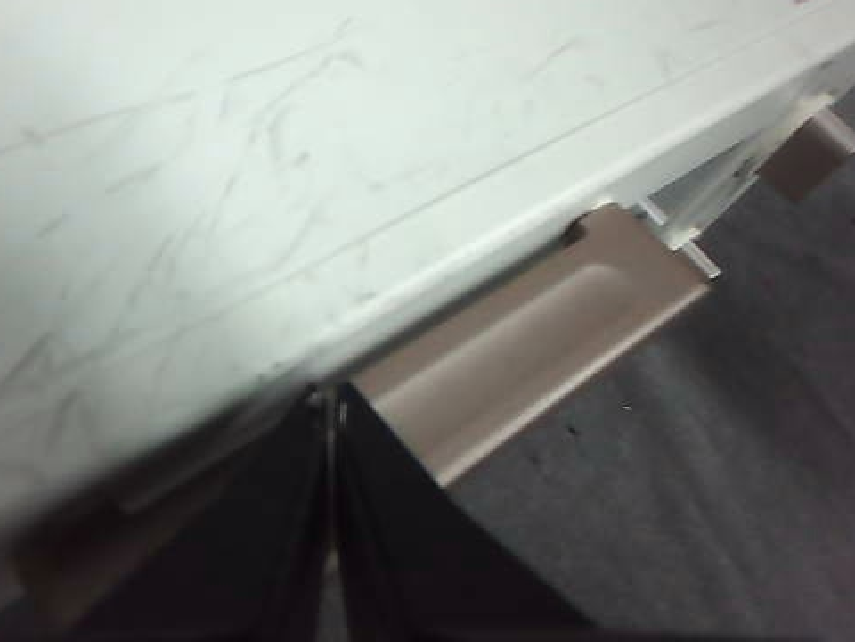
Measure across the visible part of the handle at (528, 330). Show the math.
Actual span ≈ 2.3 cm
Edge pixels: (498, 289), (572, 389)
Span in pixels = √((572 − 498)² + (389 − 289)²) = 124 px
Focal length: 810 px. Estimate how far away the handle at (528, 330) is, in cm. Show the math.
Distance from the camera = focal length × actual span / span in pixels = 810 × 2.3 / 124 = 15.0 cm
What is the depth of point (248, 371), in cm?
12.4
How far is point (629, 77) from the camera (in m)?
0.182
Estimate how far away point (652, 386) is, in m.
0.382
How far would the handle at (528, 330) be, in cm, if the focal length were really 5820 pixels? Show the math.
Distance from the camera = focal length × actual span / span in pixels = 5820 × 2.3 / 124 = 108.0 cm
